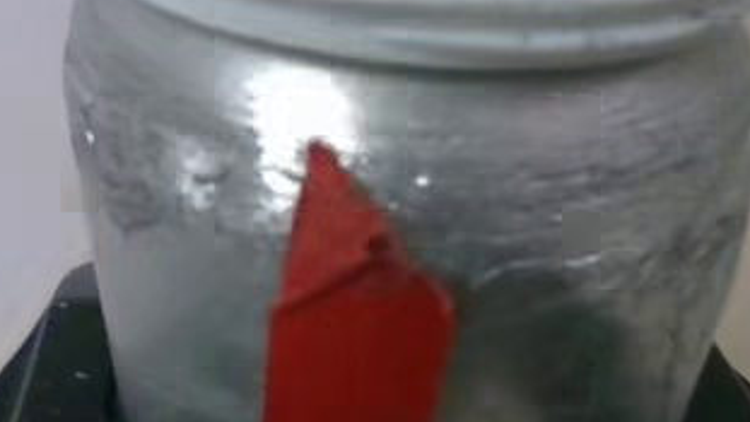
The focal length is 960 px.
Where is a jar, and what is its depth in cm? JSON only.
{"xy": [420, 237], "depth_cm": 5.4}
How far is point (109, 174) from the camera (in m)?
0.060
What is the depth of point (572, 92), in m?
0.054
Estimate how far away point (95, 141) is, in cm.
6.1
